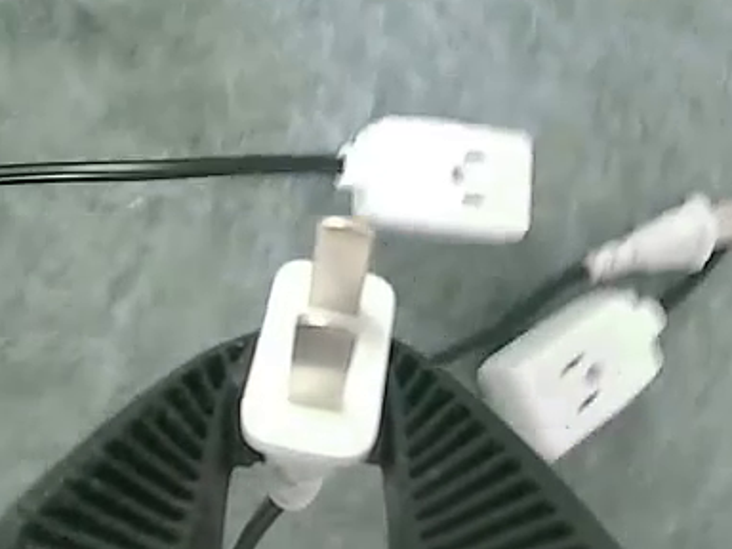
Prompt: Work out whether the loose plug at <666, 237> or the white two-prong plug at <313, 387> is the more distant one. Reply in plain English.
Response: From the camera's viewpoint, the farther of the loose plug at <666, 237> and the white two-prong plug at <313, 387> is the loose plug.

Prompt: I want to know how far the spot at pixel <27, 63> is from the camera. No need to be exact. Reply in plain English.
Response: From the lens, the spot at pixel <27, 63> is about 0.22 meters away.

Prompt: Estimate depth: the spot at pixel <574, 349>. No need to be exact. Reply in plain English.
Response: The depth of the spot at pixel <574, 349> is 0.25 meters.

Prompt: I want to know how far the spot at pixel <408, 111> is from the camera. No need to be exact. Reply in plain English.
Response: The picture puts the spot at pixel <408, 111> at a depth of 0.26 meters.

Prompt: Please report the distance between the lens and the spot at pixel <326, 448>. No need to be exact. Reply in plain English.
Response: The depth at the spot at pixel <326, 448> is 0.11 meters.

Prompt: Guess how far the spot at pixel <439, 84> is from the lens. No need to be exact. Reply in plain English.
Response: The spot at pixel <439, 84> appears at a camera distance of 0.26 meters.

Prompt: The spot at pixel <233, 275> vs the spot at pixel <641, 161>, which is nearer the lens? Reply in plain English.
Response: Looking at the spot at pixel <233, 275> and the spot at pixel <641, 161>, what sits nearer the lens is the spot at pixel <233, 275>.

